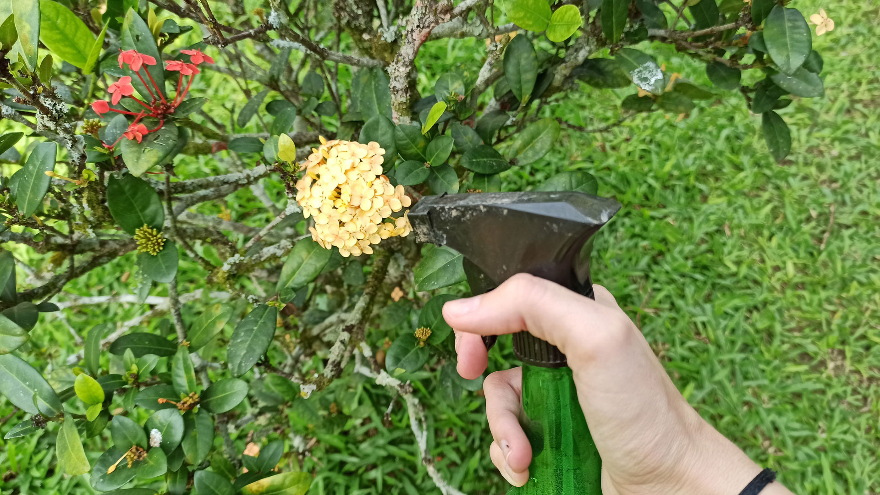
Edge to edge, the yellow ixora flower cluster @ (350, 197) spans 6.5cm.
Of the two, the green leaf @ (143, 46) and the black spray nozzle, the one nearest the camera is the black spray nozzle.
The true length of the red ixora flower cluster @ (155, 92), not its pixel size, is 7.6cm.
